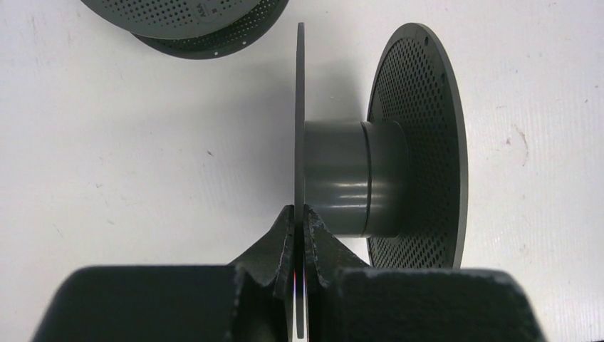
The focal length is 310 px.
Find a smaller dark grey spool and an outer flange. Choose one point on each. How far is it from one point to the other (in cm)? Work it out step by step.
Smaller dark grey spool: pixel (355, 151), depth ≈ 18.1 cm
Outer flange: pixel (416, 100), depth ≈ 17.0 cm
Difference across the image ≈ 4.2 cm
Depth difference = 18.1 - 17.0 = 1.1 cm
Total distance = √(difference across the image² + depth difference²) = √(4.2² + 1.1²) = 4.3 cm
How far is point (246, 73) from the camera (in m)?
0.307
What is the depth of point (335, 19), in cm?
30.2
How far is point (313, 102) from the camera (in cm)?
31.0
